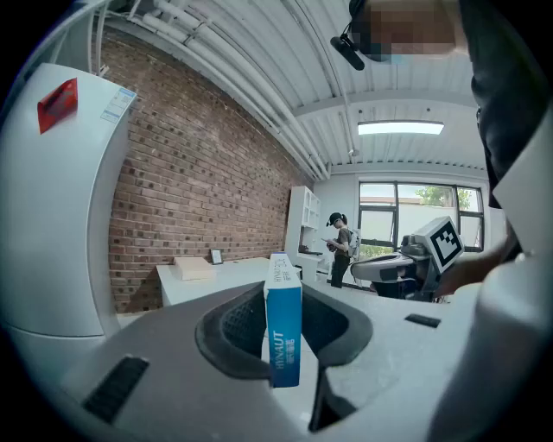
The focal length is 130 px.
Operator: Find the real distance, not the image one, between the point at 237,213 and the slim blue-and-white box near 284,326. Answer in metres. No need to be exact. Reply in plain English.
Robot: In the real scene, the point at 237,213 and the slim blue-and-white box near 284,326 are separated by 1.4 m, point to point.
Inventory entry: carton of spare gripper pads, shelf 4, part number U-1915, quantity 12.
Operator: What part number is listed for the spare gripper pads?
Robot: U-1915
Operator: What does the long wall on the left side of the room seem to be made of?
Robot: Reddish-brown brick
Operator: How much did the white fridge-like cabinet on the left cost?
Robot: I can't tell its price from the photo.
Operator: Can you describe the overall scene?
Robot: This is a wide, fisheye view of a bright indoor room with white tables, a patterned wall and windows at the far end. A gripper in the foreground is around a slim upright package, and someone wearing a dark cap stands in the background. Another person is partly visible close to the camera on the right.
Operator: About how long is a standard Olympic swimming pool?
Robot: A standard Olympic swimming pool is 50 metres long.
